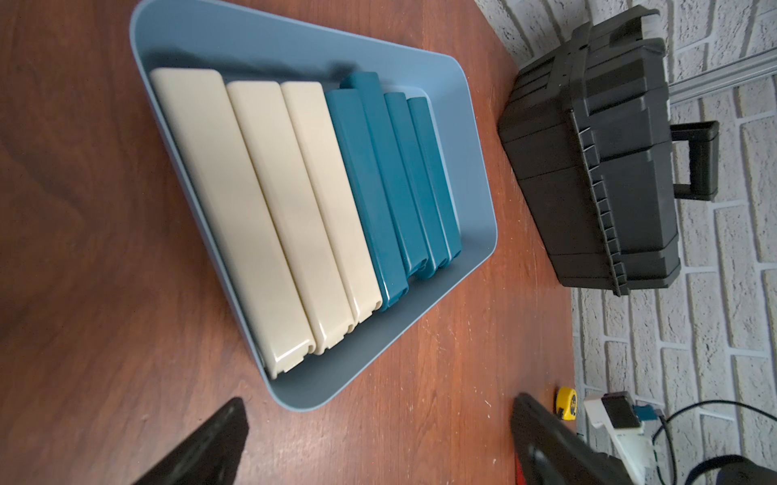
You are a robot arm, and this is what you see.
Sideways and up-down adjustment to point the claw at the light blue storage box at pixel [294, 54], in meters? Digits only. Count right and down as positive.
-0.056, -0.112
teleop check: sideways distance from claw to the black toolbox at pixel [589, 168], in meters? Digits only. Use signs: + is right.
0.288
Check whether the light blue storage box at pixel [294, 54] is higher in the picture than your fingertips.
yes
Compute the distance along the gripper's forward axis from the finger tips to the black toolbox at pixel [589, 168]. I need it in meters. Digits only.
0.324
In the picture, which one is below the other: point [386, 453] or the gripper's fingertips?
point [386, 453]
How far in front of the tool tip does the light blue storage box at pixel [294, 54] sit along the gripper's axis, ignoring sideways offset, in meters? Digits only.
0.141
